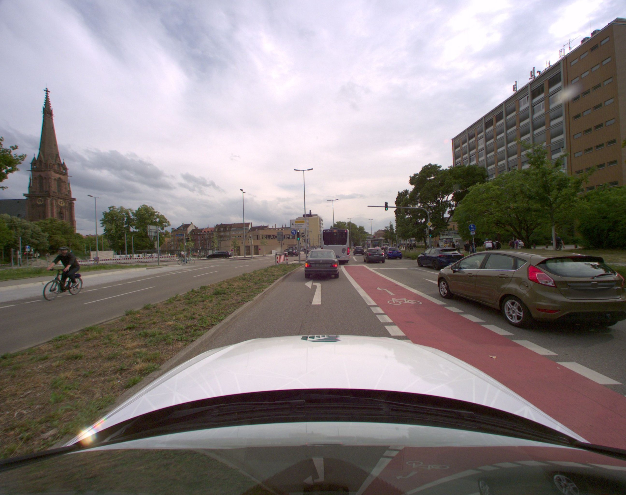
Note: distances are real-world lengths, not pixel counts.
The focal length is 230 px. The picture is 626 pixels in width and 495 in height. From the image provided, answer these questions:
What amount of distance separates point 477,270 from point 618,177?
60820 millimetres

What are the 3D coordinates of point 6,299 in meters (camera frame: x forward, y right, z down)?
(9.28, -12.32, 2.10)

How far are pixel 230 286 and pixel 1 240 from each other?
108074 mm

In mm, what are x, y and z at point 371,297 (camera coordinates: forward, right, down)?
(6949, 1606, 1501)

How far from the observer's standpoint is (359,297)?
709 centimetres

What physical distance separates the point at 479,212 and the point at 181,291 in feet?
77.2

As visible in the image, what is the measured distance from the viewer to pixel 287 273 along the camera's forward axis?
12.8 m

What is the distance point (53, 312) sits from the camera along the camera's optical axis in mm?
6220

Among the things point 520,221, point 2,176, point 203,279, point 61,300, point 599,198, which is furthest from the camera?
point 520,221

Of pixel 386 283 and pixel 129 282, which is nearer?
pixel 386 283

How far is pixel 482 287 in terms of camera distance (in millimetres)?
5205

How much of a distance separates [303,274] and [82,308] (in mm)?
8767

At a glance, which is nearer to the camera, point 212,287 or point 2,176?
point 212,287

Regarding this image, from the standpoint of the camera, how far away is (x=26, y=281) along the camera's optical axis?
12978 mm

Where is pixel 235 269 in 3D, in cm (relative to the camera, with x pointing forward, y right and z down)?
(1682, -586, 168)

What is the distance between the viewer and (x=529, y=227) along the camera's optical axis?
22842 millimetres

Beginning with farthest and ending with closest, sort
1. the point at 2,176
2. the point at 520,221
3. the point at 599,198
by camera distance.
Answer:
the point at 520,221 > the point at 599,198 > the point at 2,176

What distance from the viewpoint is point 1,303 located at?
8.49 m

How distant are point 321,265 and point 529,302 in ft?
24.1

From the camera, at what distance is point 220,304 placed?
5.89m

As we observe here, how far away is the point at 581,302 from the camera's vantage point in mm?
3657

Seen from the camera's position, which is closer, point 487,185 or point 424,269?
point 424,269

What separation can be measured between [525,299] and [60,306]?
1192 cm
